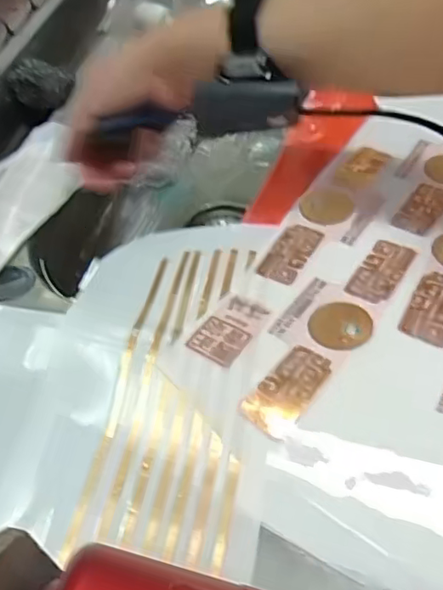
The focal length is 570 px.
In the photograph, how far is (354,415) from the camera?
331mm

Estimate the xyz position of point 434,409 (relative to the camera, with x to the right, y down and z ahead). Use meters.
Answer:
(0.117, 0.064, 0.328)

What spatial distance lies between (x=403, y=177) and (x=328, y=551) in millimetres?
296

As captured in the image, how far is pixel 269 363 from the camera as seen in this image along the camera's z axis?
351 millimetres

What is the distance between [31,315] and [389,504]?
0.258 metres

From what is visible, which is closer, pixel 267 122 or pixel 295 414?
pixel 295 414

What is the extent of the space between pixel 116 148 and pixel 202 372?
20.7 centimetres

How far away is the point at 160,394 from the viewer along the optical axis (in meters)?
0.343

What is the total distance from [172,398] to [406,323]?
0.153 meters

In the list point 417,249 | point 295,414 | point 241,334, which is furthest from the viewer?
point 417,249

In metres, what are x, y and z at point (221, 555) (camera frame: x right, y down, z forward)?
(0.000, 0.129, 0.281)

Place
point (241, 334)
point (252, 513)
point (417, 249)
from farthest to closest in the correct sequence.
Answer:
1. point (417, 249)
2. point (241, 334)
3. point (252, 513)

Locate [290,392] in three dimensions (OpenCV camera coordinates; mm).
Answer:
(40, 57, 338)

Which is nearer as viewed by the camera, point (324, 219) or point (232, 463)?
point (232, 463)

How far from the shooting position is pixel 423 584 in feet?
0.920

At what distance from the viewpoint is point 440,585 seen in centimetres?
28.0

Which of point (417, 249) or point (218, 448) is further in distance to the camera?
point (417, 249)

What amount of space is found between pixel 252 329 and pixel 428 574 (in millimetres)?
161

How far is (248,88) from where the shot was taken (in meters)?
0.372

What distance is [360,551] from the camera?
29.2 centimetres

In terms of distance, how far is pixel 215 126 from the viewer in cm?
38.6

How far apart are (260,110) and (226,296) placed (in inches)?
4.89

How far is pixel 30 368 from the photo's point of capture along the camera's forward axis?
37.1 cm
